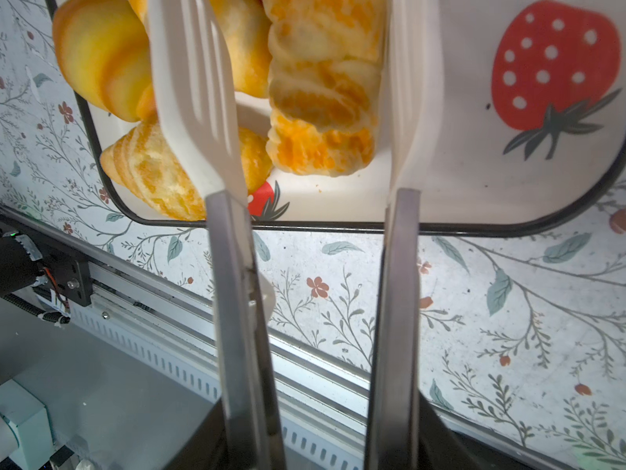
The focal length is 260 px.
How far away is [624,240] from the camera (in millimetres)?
128

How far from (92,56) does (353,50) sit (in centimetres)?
16.1

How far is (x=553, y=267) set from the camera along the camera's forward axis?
14.4 centimetres

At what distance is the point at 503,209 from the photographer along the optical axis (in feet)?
0.451

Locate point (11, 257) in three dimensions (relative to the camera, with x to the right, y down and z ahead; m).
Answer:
(-0.351, 0.025, 0.321)

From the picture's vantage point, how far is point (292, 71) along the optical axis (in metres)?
0.120

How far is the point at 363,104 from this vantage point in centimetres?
12.0

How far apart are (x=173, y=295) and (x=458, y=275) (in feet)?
0.880

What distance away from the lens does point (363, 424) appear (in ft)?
0.777

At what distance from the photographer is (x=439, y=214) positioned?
0.496 ft

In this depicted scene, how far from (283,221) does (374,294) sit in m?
0.083

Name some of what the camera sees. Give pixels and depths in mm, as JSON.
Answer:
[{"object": "tray", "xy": [559, 212], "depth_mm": 121}]

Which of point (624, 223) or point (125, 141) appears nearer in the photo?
point (624, 223)

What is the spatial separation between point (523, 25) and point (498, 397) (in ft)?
0.688

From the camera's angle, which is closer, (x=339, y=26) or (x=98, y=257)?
(x=339, y=26)

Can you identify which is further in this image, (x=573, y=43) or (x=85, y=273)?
(x=85, y=273)

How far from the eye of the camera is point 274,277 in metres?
0.223

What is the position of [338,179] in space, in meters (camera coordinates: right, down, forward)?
(0.017, -0.034, 0.172)
